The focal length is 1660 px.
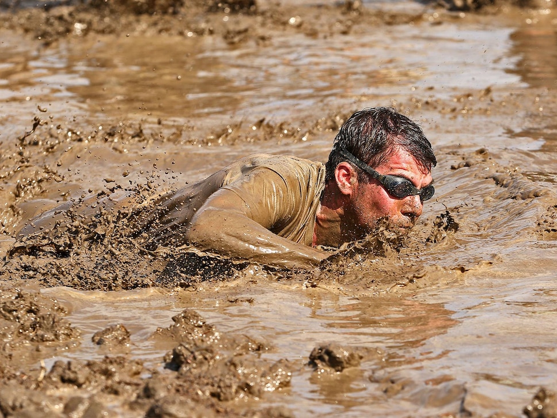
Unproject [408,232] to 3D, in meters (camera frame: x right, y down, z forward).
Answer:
(0.78, 0.14, 9.97)

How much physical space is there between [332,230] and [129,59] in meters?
13.3

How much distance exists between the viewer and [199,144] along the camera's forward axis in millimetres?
15710

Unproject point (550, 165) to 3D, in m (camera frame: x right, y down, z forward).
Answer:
(2.33, -0.37, 14.17)

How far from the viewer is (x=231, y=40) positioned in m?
24.9

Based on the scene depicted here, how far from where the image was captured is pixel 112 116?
1723 cm

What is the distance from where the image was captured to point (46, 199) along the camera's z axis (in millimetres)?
13185

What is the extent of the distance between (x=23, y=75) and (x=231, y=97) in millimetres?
3282

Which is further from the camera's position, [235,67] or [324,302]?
[235,67]

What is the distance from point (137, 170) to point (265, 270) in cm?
551

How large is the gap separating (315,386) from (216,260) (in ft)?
8.56

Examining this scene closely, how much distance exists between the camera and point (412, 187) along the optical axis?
952 centimetres

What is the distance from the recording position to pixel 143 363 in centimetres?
668

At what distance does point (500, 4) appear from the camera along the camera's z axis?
2904 cm

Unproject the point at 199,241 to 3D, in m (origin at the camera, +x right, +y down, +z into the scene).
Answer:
(-0.42, 0.17, 8.70)

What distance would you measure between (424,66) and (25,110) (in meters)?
6.38

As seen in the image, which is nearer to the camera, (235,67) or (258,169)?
(258,169)

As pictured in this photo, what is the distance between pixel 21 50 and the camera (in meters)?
23.7

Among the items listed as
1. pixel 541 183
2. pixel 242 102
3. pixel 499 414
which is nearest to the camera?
pixel 499 414

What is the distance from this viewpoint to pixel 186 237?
882cm

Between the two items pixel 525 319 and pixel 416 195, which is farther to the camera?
pixel 416 195

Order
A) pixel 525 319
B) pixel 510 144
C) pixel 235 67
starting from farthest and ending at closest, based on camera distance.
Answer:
pixel 235 67 > pixel 510 144 > pixel 525 319

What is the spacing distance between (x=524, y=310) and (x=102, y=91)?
39.7ft
